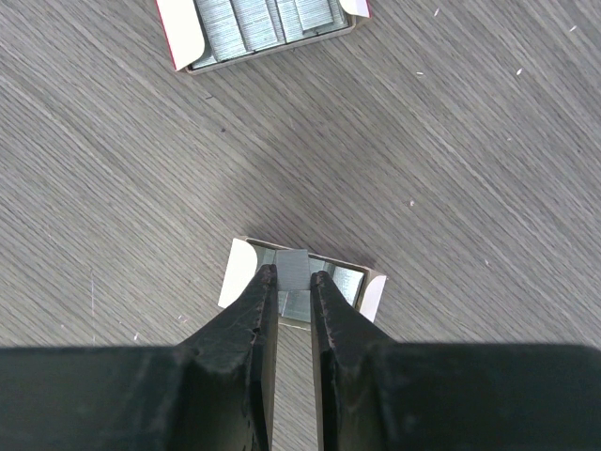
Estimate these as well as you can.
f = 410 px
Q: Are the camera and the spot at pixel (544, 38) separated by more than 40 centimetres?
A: no
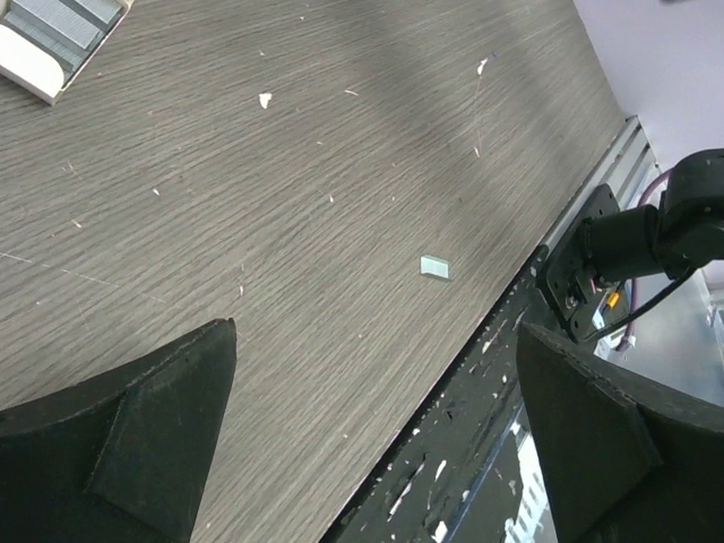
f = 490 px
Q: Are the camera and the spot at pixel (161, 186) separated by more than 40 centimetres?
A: no
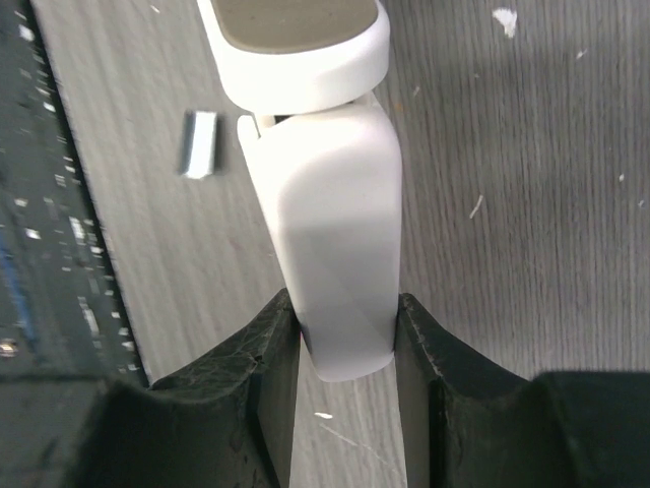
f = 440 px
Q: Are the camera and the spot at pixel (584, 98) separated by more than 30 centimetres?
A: no
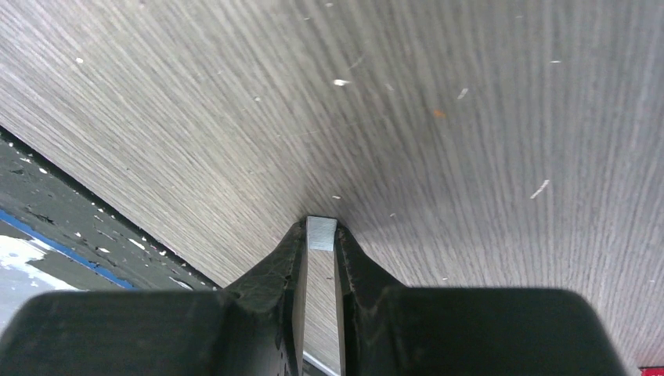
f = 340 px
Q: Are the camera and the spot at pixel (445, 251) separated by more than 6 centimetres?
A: yes
